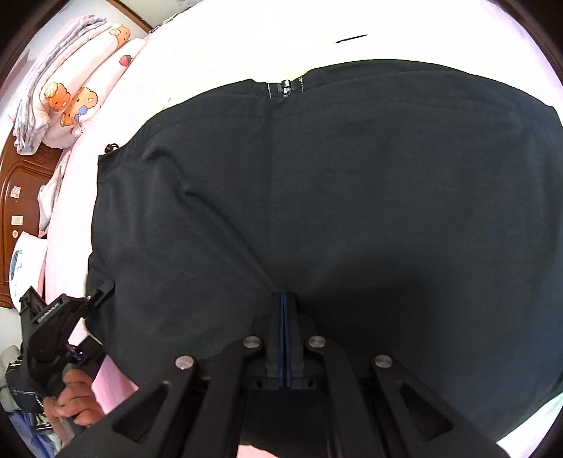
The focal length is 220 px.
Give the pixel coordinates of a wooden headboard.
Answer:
[21, 183]

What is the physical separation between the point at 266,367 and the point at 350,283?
63 mm

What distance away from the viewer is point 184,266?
0.453 feet

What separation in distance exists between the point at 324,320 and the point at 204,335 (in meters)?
0.076

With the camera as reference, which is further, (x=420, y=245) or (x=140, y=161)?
(x=140, y=161)

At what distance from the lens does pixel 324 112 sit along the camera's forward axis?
0.121 m

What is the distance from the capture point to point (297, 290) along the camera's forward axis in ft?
0.385

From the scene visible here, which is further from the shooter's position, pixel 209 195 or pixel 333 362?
pixel 209 195

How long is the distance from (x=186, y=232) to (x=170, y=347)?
86 millimetres

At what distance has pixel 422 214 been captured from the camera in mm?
102

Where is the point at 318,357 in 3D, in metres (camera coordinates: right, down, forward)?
(0.012, 0.040, 0.067)

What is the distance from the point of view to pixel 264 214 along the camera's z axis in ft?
0.425

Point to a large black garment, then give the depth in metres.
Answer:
(317, 197), 0.120 metres

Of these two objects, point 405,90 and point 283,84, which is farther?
point 283,84

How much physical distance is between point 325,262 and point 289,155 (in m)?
0.069

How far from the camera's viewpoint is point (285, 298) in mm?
110

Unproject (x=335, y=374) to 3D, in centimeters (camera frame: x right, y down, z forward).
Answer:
(1.6, 4.1, 5.6)

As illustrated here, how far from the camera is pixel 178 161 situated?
0.151m

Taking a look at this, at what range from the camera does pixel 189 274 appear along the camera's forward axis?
136 millimetres
